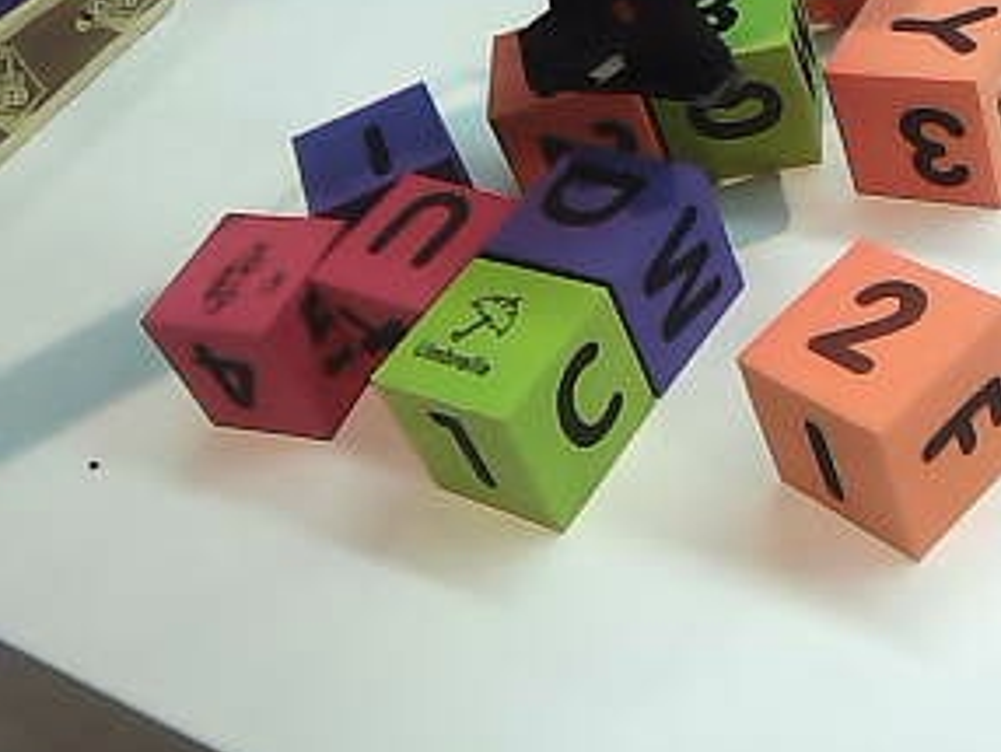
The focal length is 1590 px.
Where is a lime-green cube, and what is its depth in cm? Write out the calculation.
Location: (516, 389)
Opposite edges: (428, 312), (615, 458)
Apparent size = √((615 - 428)² + (458 - 312)²) = 237 px
Actual size ≈ 6.8 cm
Depth = focal length · actual size / apparent size = 1590 · 6.8 / 237 = 45.6 cm
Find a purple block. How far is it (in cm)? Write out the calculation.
Location: (617, 218)
Opposite edges: (551, 177), (720, 313)
Apparent size = √((720 - 551)² + (313 - 177)²) = 217 px
Actual size ≈ 6.6 cm
Depth = focal length · actual size / apparent size = 1590 · 6.6 / 217 = 48.4 cm
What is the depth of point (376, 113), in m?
0.55
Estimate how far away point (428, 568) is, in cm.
45.4
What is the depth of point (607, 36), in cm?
42.9
